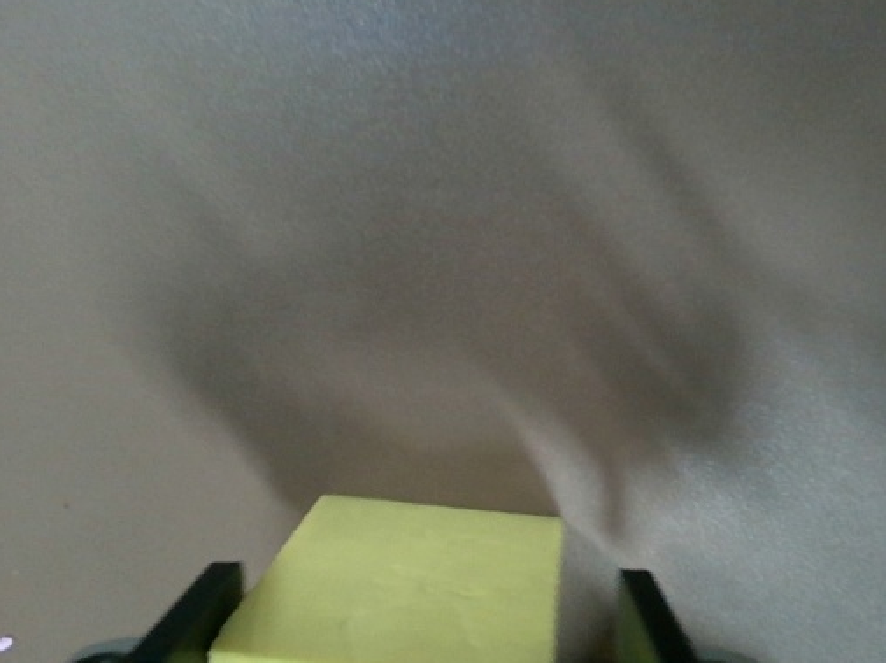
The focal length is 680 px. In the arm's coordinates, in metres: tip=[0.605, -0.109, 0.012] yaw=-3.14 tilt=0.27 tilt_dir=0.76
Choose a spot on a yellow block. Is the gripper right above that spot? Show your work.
Yellow block: pixel (392, 639)
Where the gripper would land: (431, 606)
Offset right in the image ≈ 0.002 m
Offset up in the image ≈ 0.017 m (as if seen from straight overhead; perspective puts the point's pixel below the landing spot)
Image right, in the arm's axes = (cos(yaw), sin(yaw)) = (cos(-3.14), sin(-3.14)) = (-1.000, -0.002)
Image up, in the arm's axes = (-sin(yaw), cos(yaw)) = (0.002, -1.000)
Move = offset right * image right + offset up * image up = 0.002 * (-1.000, -0.002) + 0.017 * (0.002, -1.000) = (-0.002, -0.017) m
Target = tip + move = (0.605, -0.109) + (-0.002, -0.017) = (0.603, -0.126) m
Length of the move = sqrt((-0.002)^2 + (-0.017)^2) = 0.017 m
Lined up (within 0.02 m)? 0.017 < 0.02, so yes
